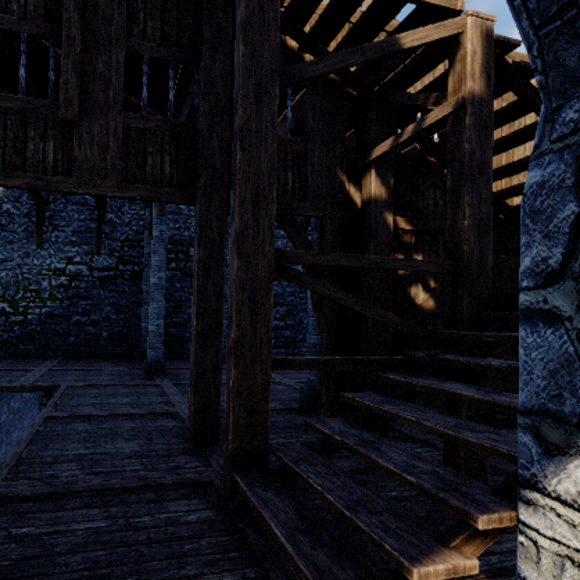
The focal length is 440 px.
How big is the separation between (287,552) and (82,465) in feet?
9.62

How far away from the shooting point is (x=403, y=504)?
153 inches

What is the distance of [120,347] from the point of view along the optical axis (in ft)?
51.4

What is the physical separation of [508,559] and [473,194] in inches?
124

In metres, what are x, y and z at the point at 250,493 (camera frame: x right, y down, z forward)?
(-0.29, 1.45, 3.09)

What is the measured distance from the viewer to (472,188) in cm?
460

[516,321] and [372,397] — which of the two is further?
[516,321]

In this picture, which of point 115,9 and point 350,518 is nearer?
point 350,518

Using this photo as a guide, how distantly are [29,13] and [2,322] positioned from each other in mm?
12772

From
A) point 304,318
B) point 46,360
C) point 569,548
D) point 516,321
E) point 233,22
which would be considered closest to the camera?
point 569,548

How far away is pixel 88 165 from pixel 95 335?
469 inches

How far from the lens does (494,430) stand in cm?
283

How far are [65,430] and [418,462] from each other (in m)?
4.78

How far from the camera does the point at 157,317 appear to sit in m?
11.1

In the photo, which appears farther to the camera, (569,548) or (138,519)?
(138,519)

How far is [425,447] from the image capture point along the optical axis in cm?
574

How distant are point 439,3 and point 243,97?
2.36 m

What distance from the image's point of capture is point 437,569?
1.97 meters

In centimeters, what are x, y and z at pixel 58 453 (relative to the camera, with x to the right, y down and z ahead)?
(-261, 184, 470)

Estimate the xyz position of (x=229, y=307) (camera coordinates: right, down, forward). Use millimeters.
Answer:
(-526, 154, 3717)

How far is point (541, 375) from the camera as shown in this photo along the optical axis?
1997 mm

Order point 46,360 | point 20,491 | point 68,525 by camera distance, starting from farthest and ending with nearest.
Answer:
1. point 46,360
2. point 20,491
3. point 68,525

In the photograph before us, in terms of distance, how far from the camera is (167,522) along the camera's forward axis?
10.7ft
